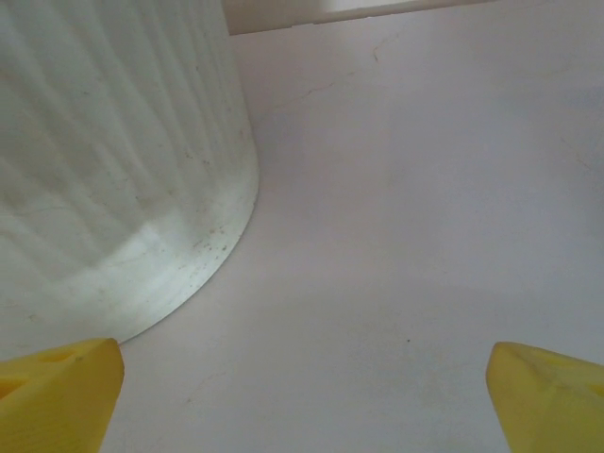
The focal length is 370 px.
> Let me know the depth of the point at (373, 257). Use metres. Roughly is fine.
0.19
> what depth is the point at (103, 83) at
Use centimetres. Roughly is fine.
11
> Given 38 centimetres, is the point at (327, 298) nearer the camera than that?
Yes.
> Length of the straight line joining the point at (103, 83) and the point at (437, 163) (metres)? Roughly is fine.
0.18
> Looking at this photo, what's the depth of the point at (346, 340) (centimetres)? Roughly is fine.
16
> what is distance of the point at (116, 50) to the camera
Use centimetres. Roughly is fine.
11
